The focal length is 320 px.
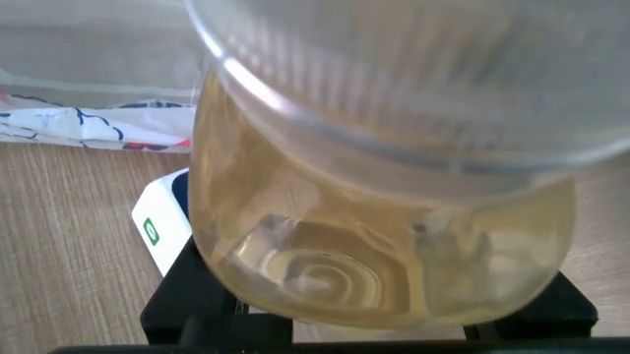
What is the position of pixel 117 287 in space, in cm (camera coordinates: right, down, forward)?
(-13.9, 7.9, 22.7)

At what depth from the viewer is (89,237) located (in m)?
0.232

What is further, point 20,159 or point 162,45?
point 162,45

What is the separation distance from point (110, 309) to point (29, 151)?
0.432 feet

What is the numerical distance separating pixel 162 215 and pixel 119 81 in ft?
0.505

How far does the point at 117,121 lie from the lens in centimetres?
23.0

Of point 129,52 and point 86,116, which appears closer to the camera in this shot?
point 86,116

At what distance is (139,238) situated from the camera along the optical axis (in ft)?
0.812

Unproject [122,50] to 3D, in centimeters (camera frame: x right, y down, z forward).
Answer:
(-18.1, -11.9, 30.4)

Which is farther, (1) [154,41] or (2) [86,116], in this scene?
(1) [154,41]

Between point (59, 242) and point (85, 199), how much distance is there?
0.114ft

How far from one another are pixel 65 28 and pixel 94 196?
15.9 centimetres

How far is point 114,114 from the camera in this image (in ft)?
0.766

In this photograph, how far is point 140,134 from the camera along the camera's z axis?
0.763ft

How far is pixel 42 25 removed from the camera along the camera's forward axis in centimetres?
27.1

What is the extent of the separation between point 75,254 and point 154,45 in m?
0.211

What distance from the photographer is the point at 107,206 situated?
248 millimetres

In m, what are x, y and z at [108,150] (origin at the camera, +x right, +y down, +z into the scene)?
(-0.170, -0.021, 0.266)

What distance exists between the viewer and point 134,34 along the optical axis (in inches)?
12.39

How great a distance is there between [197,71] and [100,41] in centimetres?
8.7

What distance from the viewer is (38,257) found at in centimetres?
21.3
